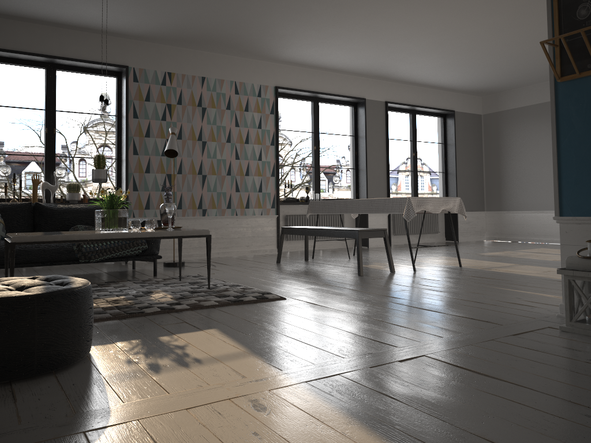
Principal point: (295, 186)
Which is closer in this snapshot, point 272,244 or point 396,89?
point 272,244

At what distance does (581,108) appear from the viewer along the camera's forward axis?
9.74 feet

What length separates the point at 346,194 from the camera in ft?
156

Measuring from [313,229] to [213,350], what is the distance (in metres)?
3.47

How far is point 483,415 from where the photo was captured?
5.26 feet

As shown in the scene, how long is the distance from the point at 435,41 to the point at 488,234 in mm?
4981

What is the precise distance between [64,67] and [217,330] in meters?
5.14

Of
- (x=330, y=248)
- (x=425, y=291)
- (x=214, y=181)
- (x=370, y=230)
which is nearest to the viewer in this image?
(x=425, y=291)

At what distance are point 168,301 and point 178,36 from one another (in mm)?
4314

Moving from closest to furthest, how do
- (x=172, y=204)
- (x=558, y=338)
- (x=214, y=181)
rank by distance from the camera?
1. (x=558, y=338)
2. (x=172, y=204)
3. (x=214, y=181)

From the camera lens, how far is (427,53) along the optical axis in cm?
768

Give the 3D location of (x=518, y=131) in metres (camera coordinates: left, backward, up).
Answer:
(-4.36, -9.99, 1.08)

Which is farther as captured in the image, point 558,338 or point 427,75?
point 427,75

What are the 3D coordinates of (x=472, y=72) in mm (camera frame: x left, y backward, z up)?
(-3067, -8825, 1965)

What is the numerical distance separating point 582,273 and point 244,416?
1917mm

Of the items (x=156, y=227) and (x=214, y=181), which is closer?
(x=156, y=227)

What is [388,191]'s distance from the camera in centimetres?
918

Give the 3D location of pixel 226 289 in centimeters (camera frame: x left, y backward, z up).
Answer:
(55, -408, -83)

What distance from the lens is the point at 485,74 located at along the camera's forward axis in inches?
352

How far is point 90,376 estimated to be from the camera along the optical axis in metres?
2.05

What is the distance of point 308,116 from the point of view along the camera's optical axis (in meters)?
45.8

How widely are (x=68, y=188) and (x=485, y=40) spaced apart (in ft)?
19.5

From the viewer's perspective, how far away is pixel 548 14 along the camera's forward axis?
3.14 metres
